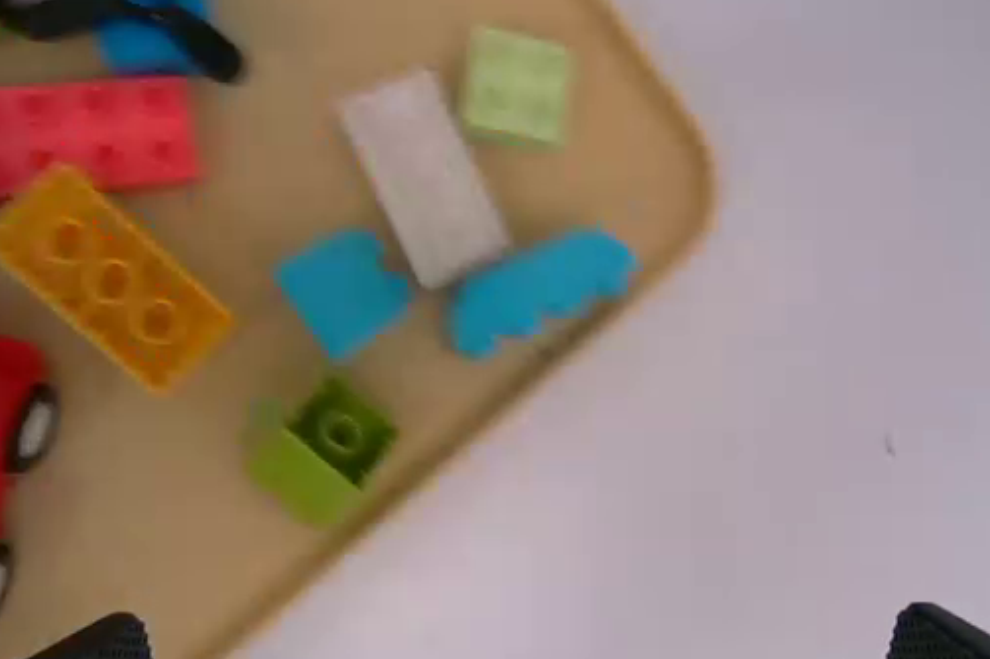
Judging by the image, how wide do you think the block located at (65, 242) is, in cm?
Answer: 3.2cm
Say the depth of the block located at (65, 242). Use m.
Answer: 0.215m
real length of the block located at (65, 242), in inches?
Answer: 2.6in
